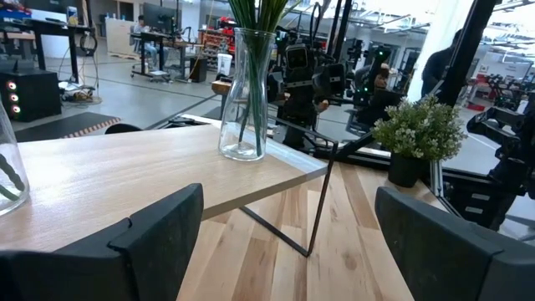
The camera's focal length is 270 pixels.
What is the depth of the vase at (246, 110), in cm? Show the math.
Actual size ~ 14.0 cm
Edges: (240, 159), (256, 31)
Size in the image = sqrt((256 - 240)**2 + (159 - 31)**2) = 129 px
Depth = focal length * actual size / size in the image = 270 * 14.0 / 129 = 29.3 cm
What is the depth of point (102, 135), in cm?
32.0
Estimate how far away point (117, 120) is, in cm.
307.6
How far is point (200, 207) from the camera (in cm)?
10.3
